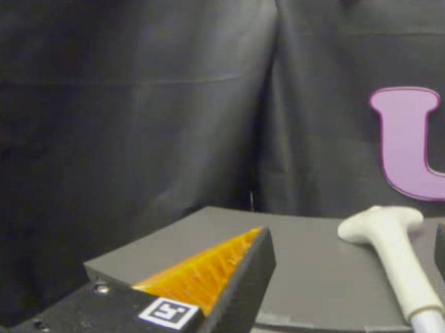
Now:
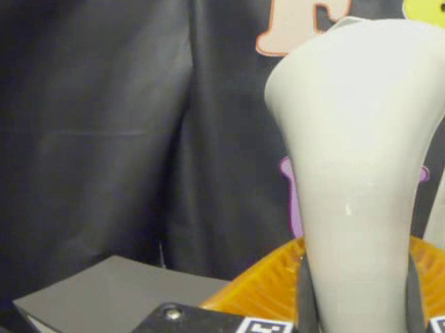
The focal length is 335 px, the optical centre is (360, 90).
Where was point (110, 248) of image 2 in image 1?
[204, 198]
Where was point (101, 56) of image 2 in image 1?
[188, 7]
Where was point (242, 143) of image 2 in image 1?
[334, 82]
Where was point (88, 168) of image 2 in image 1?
[181, 113]
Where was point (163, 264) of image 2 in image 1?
[254, 210]
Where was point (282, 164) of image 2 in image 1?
[372, 99]
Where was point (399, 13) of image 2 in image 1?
out of view
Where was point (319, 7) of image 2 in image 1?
out of view
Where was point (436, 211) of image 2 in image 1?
out of view
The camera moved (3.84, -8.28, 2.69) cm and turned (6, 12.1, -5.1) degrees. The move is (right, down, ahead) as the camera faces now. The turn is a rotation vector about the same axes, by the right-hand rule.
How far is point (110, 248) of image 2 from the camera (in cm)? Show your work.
In image 1: (204, 198)
Lens distortion: too large to triangulate
Estimated depth ≈ 38.7 cm
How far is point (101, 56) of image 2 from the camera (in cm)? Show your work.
In image 1: (188, 7)
Lens distortion: too large to triangulate
Estimated depth ≈ 43.5 cm
